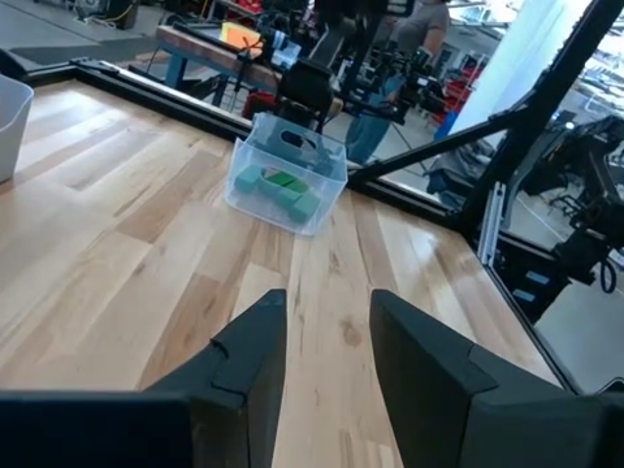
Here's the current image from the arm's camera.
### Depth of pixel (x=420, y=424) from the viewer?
From the viewpoint of this photo, pixel (x=420, y=424) is 7.7 cm away.

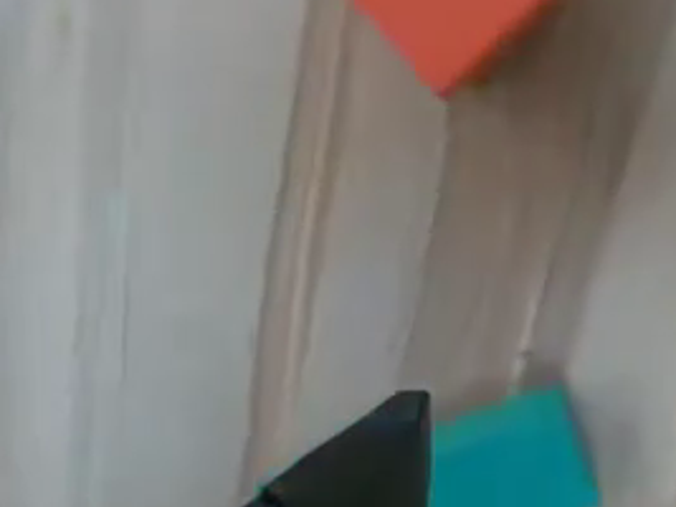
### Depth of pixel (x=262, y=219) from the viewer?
From the viewpoint of this photo, pixel (x=262, y=219) is 17.1 cm away.

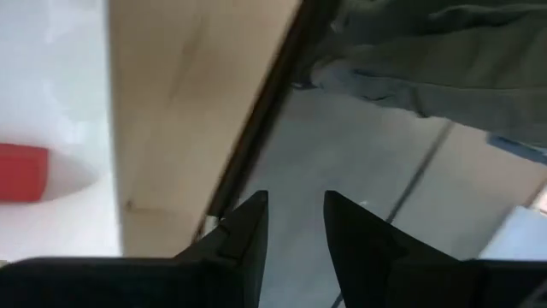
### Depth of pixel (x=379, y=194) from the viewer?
From the viewpoint of this photo, pixel (x=379, y=194) is 143.6 cm away.

